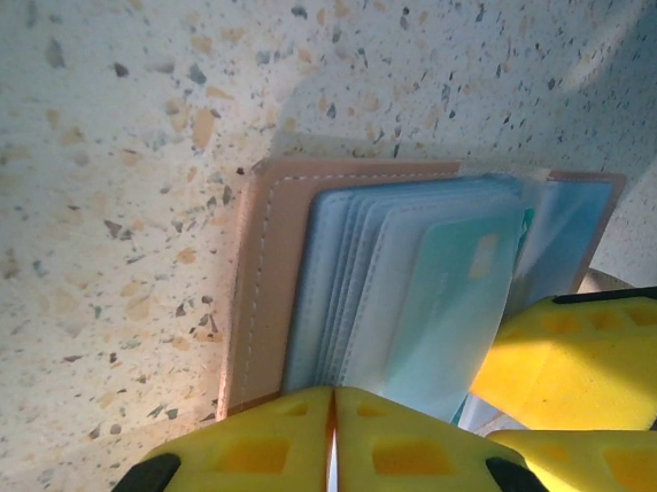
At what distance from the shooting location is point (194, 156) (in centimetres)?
6.5

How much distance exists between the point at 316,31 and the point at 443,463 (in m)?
0.07

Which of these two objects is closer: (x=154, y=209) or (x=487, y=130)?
(x=154, y=209)

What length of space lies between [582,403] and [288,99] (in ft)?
0.39

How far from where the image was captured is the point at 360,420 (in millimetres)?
74

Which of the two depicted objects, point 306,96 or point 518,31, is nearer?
point 306,96

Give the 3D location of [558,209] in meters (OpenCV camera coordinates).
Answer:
(0.072, -0.012, 0.141)

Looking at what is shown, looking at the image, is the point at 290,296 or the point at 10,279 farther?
the point at 290,296

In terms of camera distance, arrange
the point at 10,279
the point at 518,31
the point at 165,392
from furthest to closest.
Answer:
the point at 518,31 > the point at 165,392 > the point at 10,279

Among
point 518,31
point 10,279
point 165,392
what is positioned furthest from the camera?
point 518,31

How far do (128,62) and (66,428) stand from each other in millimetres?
55

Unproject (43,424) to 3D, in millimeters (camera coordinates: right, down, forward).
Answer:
(-42, 26, 65)

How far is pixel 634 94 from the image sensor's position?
178 millimetres

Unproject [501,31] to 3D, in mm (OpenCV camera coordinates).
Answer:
(40, -50, 103)

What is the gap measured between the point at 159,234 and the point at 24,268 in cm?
1.7

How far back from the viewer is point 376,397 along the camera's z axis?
82mm

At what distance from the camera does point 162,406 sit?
0.08m

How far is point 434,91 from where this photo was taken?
0.10 metres

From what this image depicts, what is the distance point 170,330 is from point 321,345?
0.094 ft

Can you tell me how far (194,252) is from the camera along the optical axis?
0.07 meters

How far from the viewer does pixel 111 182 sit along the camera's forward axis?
0.192 feet

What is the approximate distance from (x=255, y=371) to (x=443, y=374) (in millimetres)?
55

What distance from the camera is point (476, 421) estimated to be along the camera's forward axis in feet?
0.53
